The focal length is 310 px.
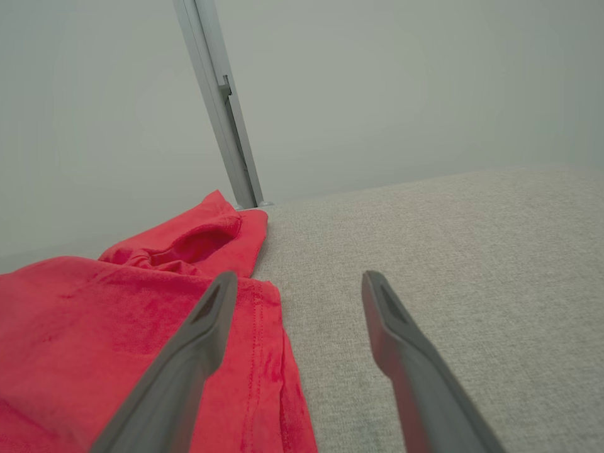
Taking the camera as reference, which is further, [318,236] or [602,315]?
[318,236]

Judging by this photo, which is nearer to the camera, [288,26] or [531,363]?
[531,363]

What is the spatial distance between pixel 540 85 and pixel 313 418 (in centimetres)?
74.3

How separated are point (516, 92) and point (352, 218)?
536mm

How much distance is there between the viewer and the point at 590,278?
0.183 meters

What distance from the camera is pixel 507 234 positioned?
0.236 m

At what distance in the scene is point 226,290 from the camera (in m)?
0.092

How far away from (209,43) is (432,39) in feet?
1.301

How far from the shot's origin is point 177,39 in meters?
0.571

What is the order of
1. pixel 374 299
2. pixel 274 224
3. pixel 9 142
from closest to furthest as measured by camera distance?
pixel 374 299 < pixel 274 224 < pixel 9 142

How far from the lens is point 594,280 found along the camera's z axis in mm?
180

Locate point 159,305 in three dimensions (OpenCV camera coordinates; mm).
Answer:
(-84, 47, 178)

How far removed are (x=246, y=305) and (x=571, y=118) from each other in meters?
0.775

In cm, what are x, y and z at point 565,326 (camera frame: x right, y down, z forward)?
(13.6, 5.2, 15.6)

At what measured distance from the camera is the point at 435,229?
256 mm

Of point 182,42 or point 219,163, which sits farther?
point 219,163

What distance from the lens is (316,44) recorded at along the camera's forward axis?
0.577 metres

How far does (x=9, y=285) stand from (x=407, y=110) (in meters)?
0.648

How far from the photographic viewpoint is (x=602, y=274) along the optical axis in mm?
184

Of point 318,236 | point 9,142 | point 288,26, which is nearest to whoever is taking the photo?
point 318,236

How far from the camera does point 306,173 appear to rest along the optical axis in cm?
68.9

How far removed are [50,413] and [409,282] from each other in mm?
208

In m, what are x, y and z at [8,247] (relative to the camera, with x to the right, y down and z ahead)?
(-0.747, 0.052, 0.747)
